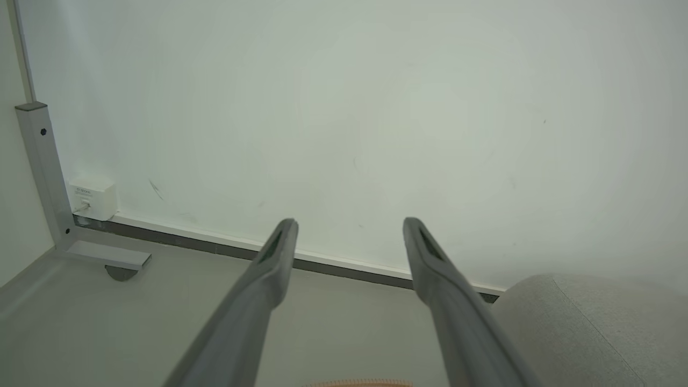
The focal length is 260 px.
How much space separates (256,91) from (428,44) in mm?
371

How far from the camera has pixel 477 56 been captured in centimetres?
53.8

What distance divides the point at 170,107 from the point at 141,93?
0.062m

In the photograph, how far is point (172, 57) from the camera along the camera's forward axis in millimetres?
517

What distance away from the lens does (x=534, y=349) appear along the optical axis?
0.492 m

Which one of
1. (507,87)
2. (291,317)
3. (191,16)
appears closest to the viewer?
(191,16)

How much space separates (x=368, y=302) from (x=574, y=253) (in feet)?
2.258

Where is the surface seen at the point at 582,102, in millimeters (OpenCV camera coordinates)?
(559, -241, 588)

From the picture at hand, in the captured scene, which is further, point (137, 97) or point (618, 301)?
point (137, 97)

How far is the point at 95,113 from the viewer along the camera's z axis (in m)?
0.559

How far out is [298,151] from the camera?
2.049 ft

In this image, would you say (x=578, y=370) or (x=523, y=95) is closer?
(x=578, y=370)

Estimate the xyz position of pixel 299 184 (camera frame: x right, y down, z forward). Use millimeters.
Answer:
(-113, -52, 666)

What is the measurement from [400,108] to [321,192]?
0.276 meters

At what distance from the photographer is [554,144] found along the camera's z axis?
0.638 meters

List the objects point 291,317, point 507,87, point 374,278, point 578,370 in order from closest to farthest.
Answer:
point 578,370
point 507,87
point 291,317
point 374,278

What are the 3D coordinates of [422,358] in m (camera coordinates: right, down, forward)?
(0.202, 0.396, 0.665)

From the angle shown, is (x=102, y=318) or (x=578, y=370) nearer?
(x=578, y=370)

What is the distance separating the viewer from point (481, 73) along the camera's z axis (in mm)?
554

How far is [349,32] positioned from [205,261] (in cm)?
67.6

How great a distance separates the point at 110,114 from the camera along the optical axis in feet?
1.843

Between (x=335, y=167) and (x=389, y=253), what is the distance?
0.322 m

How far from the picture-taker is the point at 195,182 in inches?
25.64
